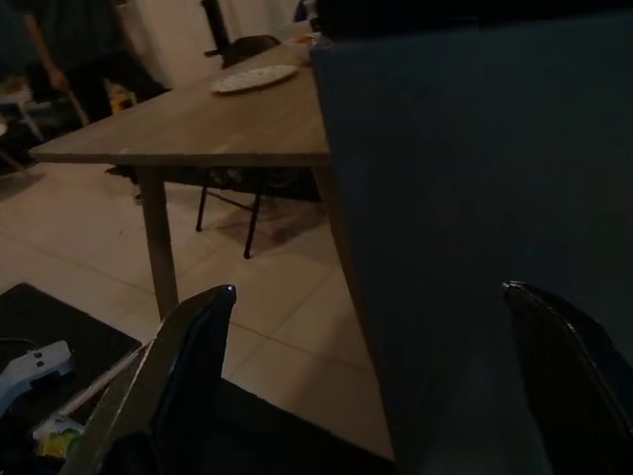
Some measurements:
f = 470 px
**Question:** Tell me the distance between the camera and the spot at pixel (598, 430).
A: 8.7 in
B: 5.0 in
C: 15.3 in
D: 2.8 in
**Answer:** D

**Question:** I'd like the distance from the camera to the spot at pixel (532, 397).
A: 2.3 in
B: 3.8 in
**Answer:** B

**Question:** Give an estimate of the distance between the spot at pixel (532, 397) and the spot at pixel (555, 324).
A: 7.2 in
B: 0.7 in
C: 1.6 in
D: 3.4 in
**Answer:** B

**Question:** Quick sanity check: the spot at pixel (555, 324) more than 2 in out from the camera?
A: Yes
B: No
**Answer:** A

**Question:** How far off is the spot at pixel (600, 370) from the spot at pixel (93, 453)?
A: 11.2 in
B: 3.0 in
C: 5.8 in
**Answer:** B

